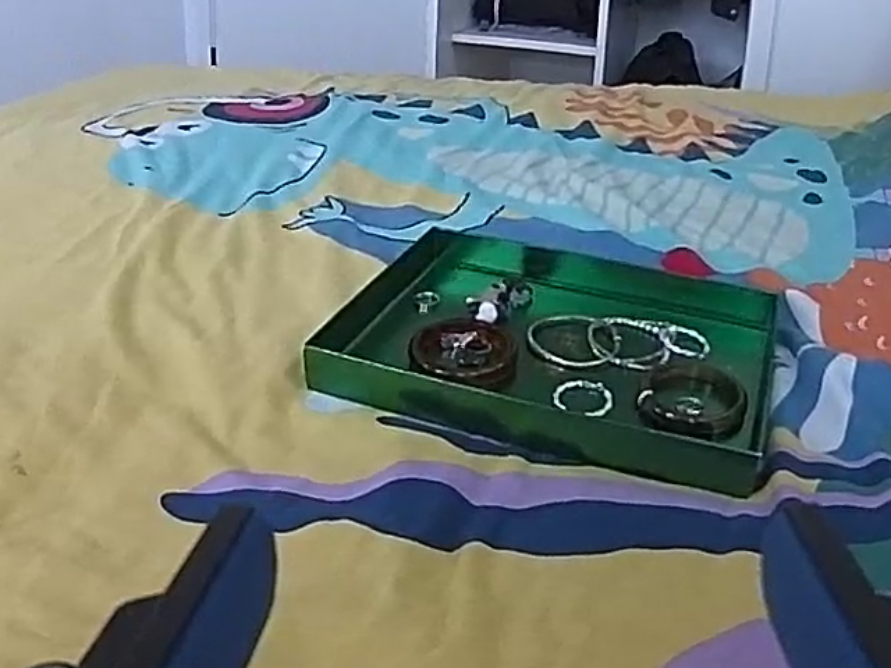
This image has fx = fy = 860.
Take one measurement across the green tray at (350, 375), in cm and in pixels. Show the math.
Actual size ≈ 31.5 cm
Opposite edges: (343, 308), (770, 397)
Apparent size = √((770 − 343)² + (397 − 308)²) = 436 px
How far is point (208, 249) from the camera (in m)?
0.739
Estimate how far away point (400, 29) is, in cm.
251.4
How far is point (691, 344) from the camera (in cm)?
64.6
